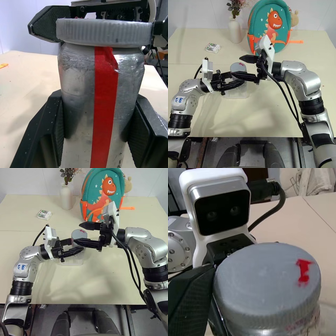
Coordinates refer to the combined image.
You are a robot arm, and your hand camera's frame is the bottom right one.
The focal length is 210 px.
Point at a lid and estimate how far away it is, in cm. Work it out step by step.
Pixel: (267, 281)
Edges: (213, 285), (320, 285)
Size in the image = 320 - 213 = 107 px
Real size ≈ 4.8 cm
Depth = focal length × real size / size in the image = 210 × 4.8 / 107 = 9.4 cm
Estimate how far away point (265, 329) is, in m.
0.08
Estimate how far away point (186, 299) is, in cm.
6.8
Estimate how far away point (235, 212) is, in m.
0.17
